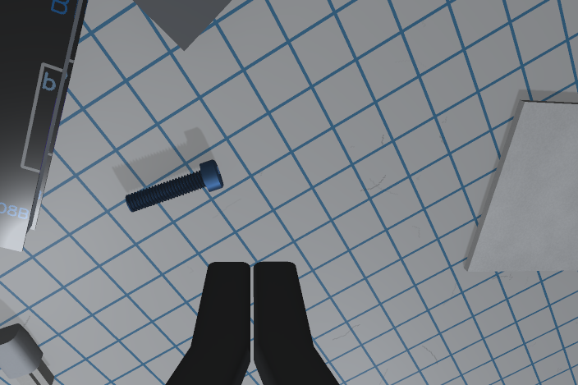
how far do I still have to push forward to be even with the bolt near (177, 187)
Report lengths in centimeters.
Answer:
7.4 cm
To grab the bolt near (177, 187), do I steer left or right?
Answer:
left
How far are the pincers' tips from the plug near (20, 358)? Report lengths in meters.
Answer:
0.157 m
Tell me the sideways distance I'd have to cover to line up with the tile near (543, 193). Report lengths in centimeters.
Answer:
right 13.8 cm
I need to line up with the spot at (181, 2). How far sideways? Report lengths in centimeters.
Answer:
left 2.3 cm
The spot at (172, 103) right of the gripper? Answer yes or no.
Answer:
no
